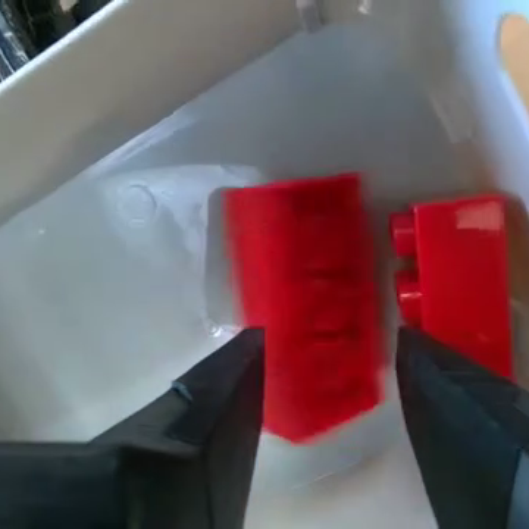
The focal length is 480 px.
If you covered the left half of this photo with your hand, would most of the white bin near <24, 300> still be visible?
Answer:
no
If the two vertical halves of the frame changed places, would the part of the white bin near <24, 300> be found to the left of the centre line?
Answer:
no
